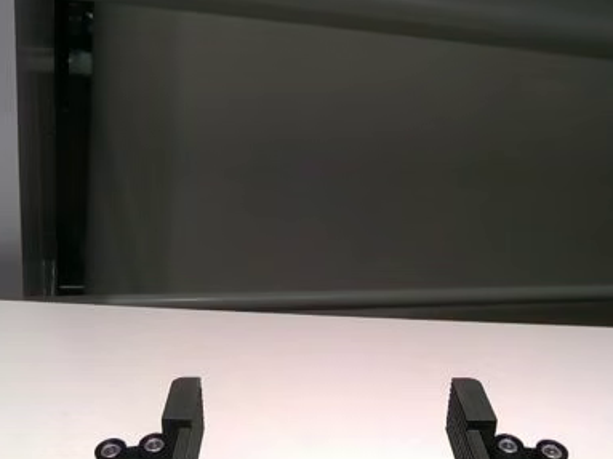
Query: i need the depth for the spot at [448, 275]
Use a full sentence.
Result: The range from the camera to the spot at [448, 275] is 104.0 cm.
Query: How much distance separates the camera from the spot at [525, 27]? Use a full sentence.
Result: In this image, the depth of the spot at [525, 27] is roughly 67.8 cm.
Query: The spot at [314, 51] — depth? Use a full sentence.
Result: In this image, the depth of the spot at [314, 51] is roughly 84.4 cm.
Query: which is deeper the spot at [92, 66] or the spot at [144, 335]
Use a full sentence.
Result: From the camera's viewpoint, the farther of the spot at [92, 66] and the spot at [144, 335] is the spot at [92, 66].
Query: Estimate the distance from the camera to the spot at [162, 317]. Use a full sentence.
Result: From the viewpoint of this photo, the spot at [162, 317] is 44.6 cm away.
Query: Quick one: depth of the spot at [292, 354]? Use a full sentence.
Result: Along the camera's viewing axis, the spot at [292, 354] is 42.3 cm out.
